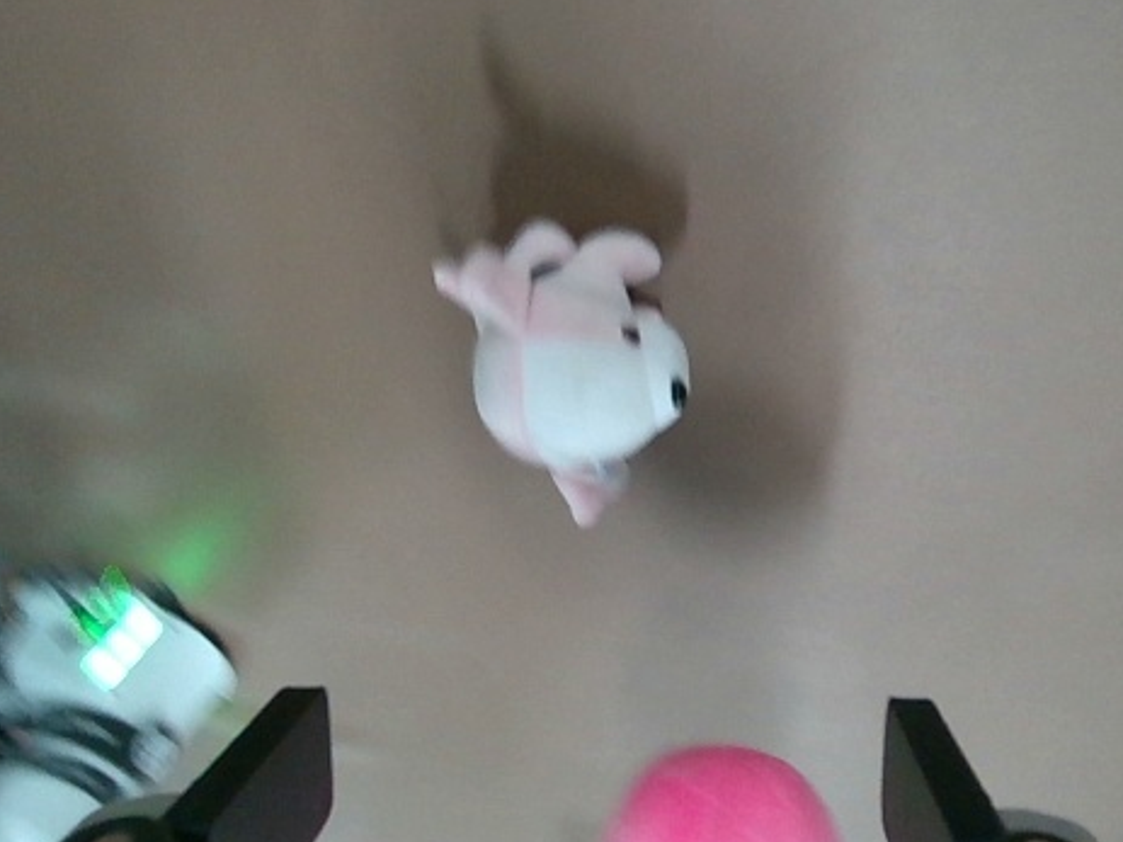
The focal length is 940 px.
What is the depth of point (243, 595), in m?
0.896
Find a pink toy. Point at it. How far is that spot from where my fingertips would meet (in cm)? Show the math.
Where the fingertips would meet: pixel (607, 754), depth ~ 16.4 cm
Pink toy: pixel (580, 370), depth ~ 55.6 cm
Ahead = object depth - fingertip depth = 55.6 - 16.4 = 39.2 cm
Right of the fingertips ~ -4.0 cm
Down from the fingertips ~ -7.9 cm
Distance = sqrt(ahead**2 + right**2 + down**2) = sqrt(39.2**2 + (-4.0)**2 + (-7.9)**2) = 40.2 cm
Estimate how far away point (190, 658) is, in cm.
90.8
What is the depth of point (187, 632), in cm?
91.9
